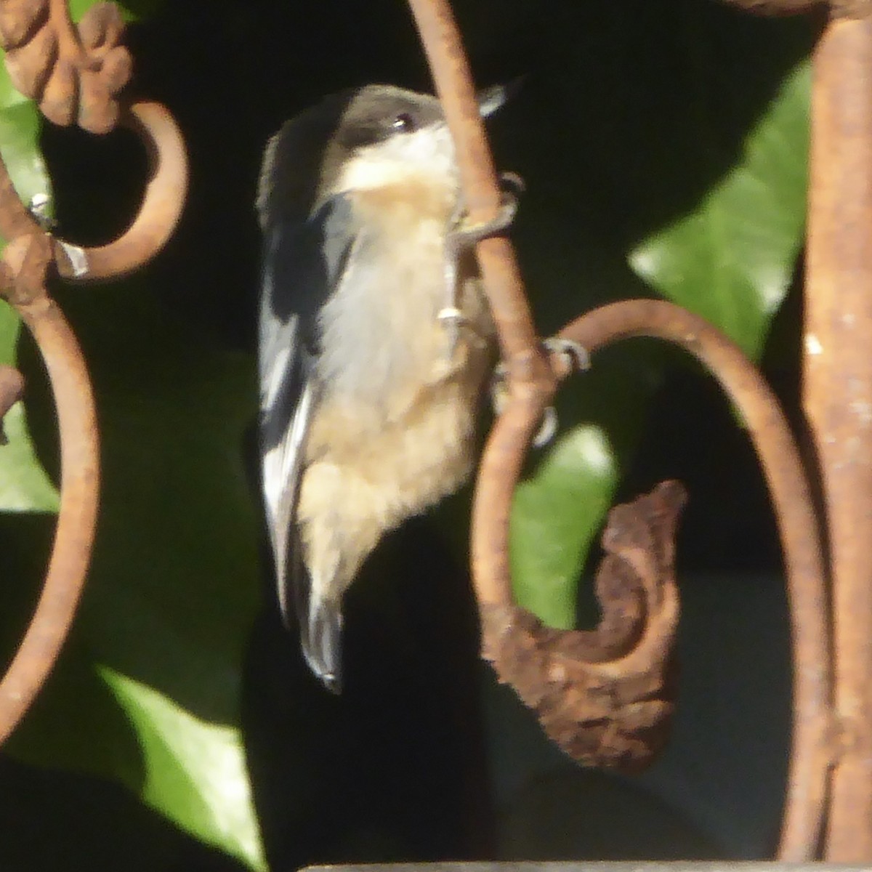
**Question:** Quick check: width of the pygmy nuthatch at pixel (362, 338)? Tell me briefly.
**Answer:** Probably around 3.7 cm.

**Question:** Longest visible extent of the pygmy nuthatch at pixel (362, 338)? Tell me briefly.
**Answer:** It's about 9.7 cm long.

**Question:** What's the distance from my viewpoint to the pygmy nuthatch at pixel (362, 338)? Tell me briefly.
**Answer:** Looks like 29.5 cm.

